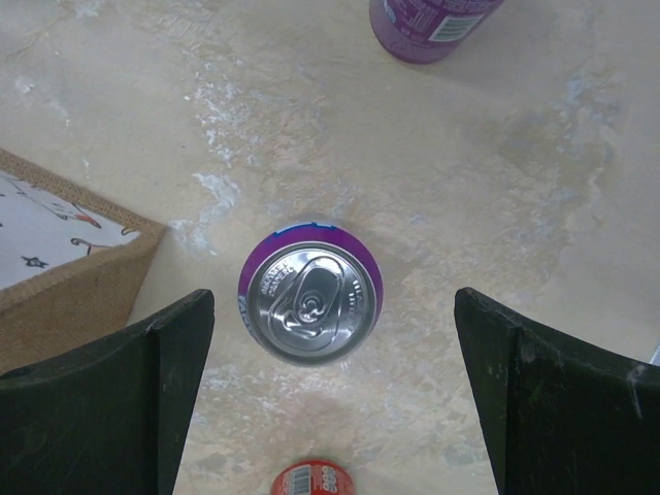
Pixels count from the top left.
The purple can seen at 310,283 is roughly 6 centimetres across.
